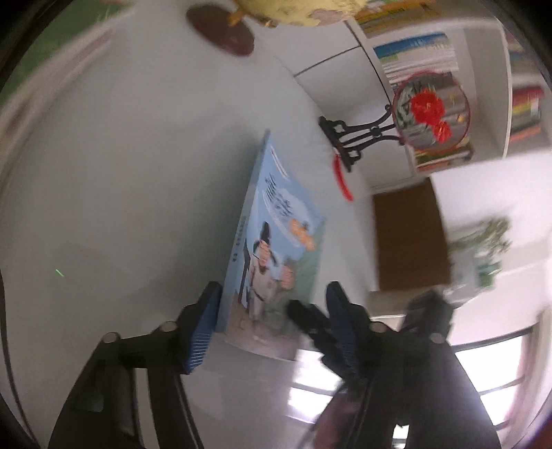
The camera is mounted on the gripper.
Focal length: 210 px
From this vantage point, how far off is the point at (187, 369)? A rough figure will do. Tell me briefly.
About 0.06 m.

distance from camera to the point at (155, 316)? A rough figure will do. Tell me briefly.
About 0.12 m from the camera.

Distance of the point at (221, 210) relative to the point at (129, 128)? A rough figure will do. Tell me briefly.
Approximately 0.11 m.

